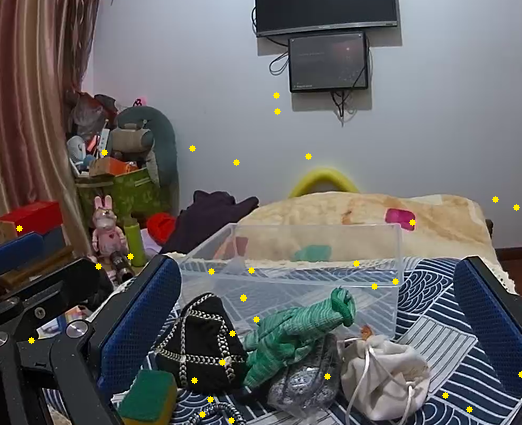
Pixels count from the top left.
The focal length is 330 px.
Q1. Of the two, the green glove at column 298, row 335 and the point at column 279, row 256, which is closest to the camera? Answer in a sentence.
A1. Depth-wise, of the green glove at column 298, row 335 and the point at column 279, row 256, the nearer is the green glove at column 298, row 335.

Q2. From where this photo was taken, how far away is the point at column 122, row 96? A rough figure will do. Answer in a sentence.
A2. The depth of the point at column 122, row 96 is 198 centimeters.

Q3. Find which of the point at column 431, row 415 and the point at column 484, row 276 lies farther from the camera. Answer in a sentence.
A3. When the point at column 431, row 415 and the point at column 484, row 276 are compared by camera distance, the farther is the point at column 431, row 415.

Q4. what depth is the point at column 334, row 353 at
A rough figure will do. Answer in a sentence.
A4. The camera depth at the point at column 334, row 353 is 24 centimeters.

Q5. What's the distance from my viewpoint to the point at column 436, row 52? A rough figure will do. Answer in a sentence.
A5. The point at column 436, row 52 sits 128 centimeters from the camera.

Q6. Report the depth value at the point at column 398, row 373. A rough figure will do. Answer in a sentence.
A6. In camera coordinates, the point at column 398, row 373 has a depth of 21 centimeters.

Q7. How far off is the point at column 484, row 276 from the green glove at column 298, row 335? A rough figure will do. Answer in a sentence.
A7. The green glove at column 298, row 335 and the point at column 484, row 276 are 17 centimeters apart.

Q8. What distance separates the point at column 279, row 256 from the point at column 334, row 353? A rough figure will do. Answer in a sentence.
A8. Measured in 3D, the distance from the point at column 279, row 256 to the point at column 334, row 353 is 25 centimeters.

